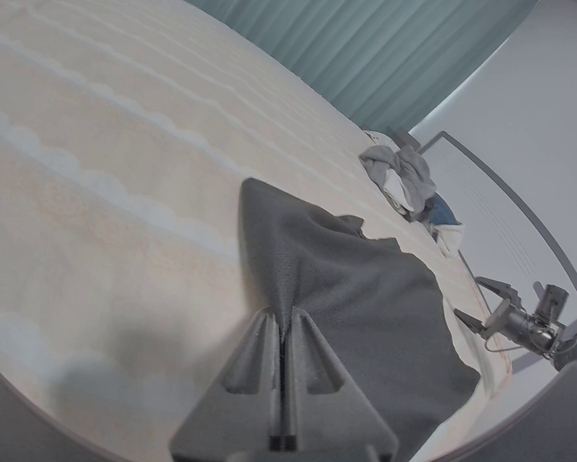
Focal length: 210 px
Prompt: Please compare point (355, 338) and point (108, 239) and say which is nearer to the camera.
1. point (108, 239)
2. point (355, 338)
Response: 1.

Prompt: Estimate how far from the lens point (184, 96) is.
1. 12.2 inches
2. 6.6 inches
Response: 2.

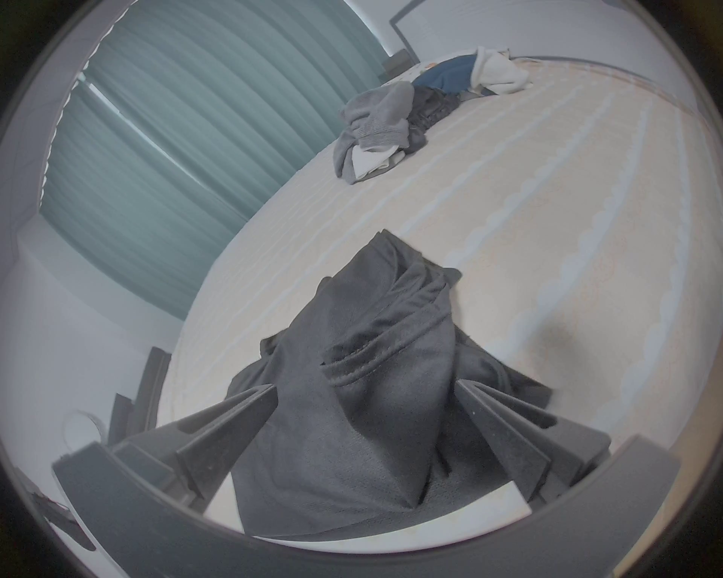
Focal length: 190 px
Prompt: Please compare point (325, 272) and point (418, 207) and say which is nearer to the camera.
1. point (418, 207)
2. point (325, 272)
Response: 1.

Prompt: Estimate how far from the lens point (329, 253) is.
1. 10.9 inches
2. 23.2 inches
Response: 1.

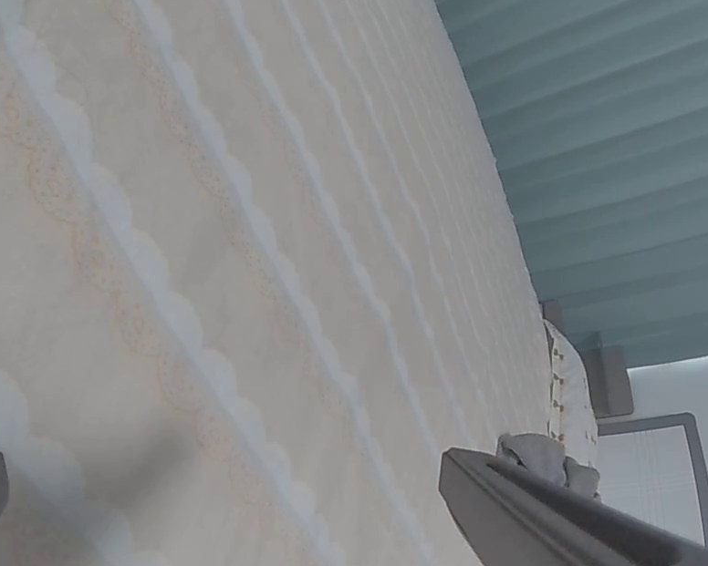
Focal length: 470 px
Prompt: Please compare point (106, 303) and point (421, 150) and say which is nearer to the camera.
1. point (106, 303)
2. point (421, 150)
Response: 1.

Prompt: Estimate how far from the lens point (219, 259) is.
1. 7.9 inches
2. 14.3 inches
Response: 1.

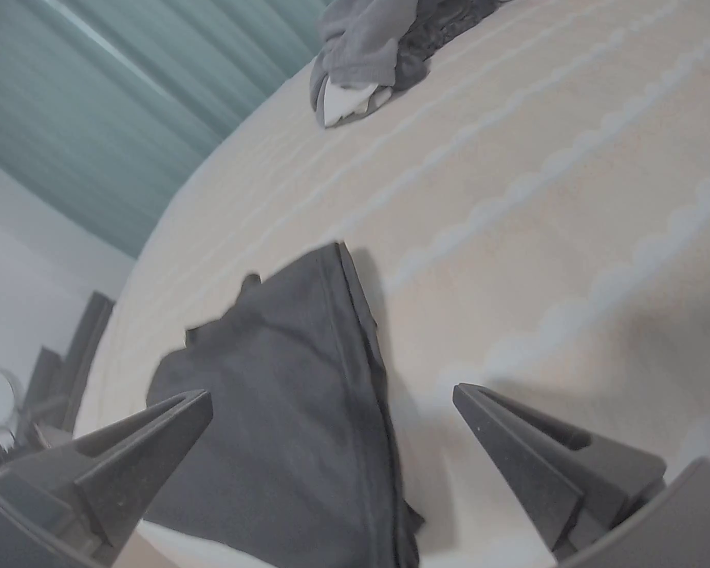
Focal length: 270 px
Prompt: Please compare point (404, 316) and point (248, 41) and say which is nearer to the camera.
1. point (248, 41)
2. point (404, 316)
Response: 2.

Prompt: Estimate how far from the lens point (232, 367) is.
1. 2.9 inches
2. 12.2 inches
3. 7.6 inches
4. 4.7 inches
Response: 3.

